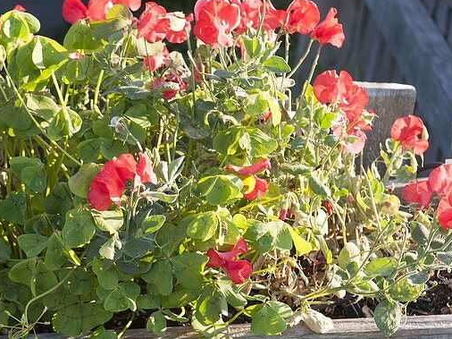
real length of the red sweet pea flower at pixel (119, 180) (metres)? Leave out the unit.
0.06
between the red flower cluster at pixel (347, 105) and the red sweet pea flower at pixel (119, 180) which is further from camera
red flower cluster
